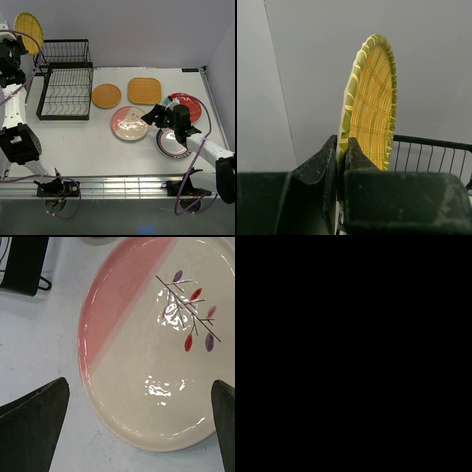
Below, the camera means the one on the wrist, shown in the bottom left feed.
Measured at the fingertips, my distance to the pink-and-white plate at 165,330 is 11.4 centimetres.
